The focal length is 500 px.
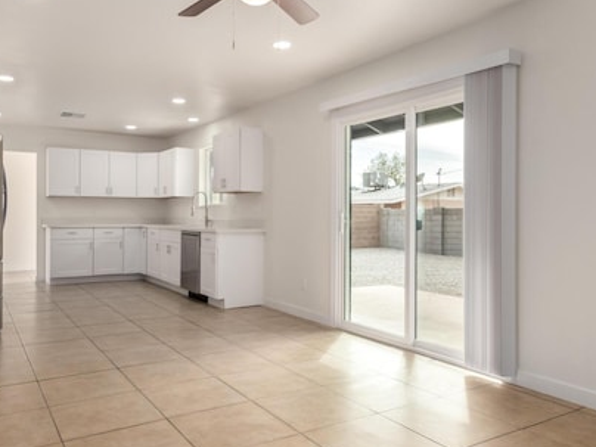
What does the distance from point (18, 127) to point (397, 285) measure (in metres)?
6.67

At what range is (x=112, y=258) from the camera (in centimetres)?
819

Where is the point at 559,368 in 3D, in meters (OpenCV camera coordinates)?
(1.63, 0.90, 3.28)

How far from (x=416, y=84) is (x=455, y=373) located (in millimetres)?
2237

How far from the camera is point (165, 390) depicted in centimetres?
326

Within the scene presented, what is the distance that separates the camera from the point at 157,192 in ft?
28.7

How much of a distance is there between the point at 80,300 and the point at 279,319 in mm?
2818

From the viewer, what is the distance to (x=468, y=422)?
2.87 m

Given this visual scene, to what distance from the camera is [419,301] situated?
14.1 ft

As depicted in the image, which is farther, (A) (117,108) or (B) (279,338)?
(A) (117,108)

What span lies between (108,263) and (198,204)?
1.77 m

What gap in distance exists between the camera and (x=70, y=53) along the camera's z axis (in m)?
4.36

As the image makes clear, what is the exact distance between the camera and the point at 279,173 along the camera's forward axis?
236 inches

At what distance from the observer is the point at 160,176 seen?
875 centimetres

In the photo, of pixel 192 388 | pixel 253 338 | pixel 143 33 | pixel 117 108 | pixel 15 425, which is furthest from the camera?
pixel 117 108

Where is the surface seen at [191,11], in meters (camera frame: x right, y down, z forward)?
(-0.60, -1.20, 2.77)

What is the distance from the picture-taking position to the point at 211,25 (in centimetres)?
376

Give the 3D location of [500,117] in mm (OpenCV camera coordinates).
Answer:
(1393, -736, 3530)

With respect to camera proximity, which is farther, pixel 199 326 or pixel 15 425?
pixel 199 326

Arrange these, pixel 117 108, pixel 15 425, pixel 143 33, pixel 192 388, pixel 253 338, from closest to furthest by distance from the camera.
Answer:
pixel 15 425 < pixel 192 388 < pixel 143 33 < pixel 253 338 < pixel 117 108

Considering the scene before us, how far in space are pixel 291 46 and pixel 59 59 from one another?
2173mm

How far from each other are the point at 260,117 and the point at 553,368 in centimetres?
439

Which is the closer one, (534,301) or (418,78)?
(534,301)
